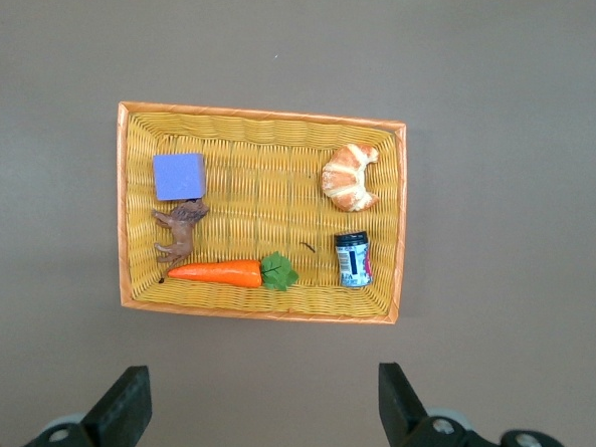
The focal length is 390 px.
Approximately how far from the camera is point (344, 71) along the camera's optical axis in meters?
0.586

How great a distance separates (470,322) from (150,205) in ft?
1.720

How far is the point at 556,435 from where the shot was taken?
24.90 inches

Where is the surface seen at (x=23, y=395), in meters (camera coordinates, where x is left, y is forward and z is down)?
(0.424, 0.585, 0.266)

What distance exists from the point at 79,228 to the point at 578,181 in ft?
2.536

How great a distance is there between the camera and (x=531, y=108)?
602mm

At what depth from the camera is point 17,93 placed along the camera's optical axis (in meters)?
0.564

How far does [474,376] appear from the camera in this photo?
62.1cm

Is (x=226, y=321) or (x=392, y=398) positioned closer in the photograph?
(x=392, y=398)

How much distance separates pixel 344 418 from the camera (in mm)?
613

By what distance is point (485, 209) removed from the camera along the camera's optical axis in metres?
0.607

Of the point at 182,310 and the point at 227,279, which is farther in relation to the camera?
the point at 227,279

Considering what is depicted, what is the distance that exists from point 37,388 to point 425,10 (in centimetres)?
82.7

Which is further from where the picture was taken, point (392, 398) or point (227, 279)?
point (227, 279)

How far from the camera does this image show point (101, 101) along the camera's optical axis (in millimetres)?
571

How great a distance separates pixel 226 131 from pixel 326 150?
0.148m

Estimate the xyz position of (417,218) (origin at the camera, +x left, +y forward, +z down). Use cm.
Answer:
(-18.4, 60.3, -0.8)

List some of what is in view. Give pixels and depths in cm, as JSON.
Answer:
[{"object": "yellow tray", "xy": [129, 217], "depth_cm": 52.1}]
